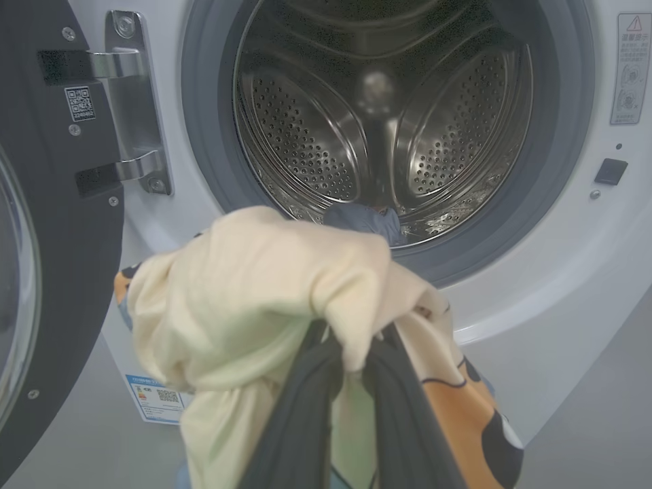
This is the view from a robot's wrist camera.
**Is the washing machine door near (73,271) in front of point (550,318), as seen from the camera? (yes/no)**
Yes

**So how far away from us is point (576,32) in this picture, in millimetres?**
218 millimetres

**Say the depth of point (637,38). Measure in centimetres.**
21.5 centimetres

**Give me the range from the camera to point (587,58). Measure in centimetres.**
22.6 centimetres

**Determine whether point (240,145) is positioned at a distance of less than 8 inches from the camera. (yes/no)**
No

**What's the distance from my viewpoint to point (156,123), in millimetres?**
279 millimetres

